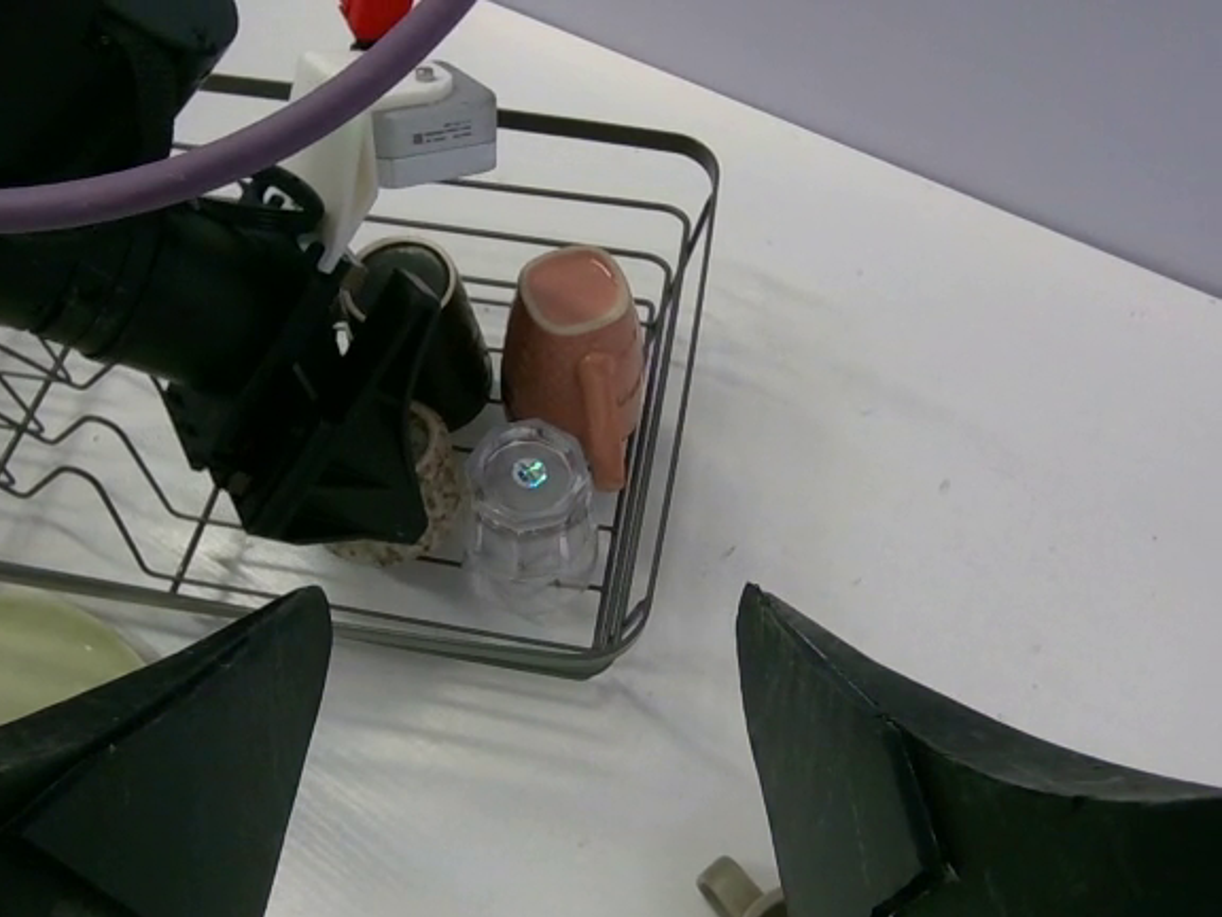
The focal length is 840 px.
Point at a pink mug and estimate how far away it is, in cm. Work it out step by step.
Pixel: (573, 359)
Opposite edges: (504, 362), (644, 371)
Apparent span = sqrt((644 - 504)^2 + (371 - 362)^2) = 140 px
Physical span: about 6.2 cm
Distance = focal length * physical span / apparent span = 840 * 6.2 / 140 = 37.2 cm
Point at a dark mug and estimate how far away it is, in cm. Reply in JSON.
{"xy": [455, 370], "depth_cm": 37.7}
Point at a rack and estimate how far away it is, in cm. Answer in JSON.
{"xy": [26, 465], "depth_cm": 42.6}
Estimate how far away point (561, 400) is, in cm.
35.5
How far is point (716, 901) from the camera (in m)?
0.32
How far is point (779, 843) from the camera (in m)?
0.12
